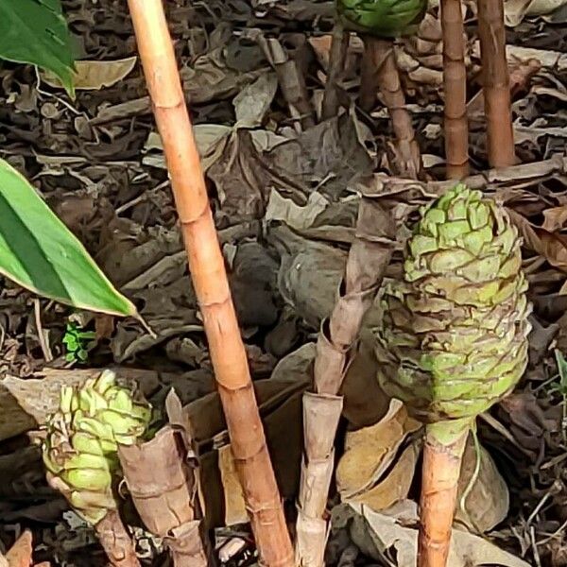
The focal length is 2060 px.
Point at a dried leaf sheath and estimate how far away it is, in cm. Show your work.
Position in the image: (333, 374)
Opposite edges: (299, 564), (375, 201)
Apparent span = sqrt((375 - 299)**2 + (564 - 201)**2) = 371 px
Real span ~ 16.0 cm
Distance = focal length * real span / apparent span = 2060 * 16.0 / 371 = 88.8 cm
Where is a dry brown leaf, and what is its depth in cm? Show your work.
Position in the image: (406, 539)
Opposite edges: (333, 518), (527, 565)
Apparent span = sqrt((527 - 333)**2 + (565 - 518)**2) = 200 px
Real span ~ 10.5 cm
Distance = focal length * real span / apparent span = 2060 * 10.5 / 200 = 108.2 cm
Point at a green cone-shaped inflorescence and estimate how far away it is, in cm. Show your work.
Position in the image: (455, 312)
Opposite edges: (437, 421), (474, 191)
Apparent span = sqrt((474 - 437)**2 + (421 - 191)**2) = 233 px
Real span ~ 9.6 cm
Distance = focal length * real span / apparent span = 2060 * 9.6 / 233 = 84.9 cm
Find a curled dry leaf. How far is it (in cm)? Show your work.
Position in the image: (373, 451)
Opposite edges: (340, 493), (406, 410)
Apparent span = sqrt((406 - 340)**2 + (493 - 410)**2) = 106 px
Real span ~ 5.6 cm
Distance = focal length * real span / apparent span = 2060 * 5.6 / 106 = 108.8 cm
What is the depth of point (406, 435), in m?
1.093
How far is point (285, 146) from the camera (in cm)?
145.4
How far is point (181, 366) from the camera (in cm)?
125.4
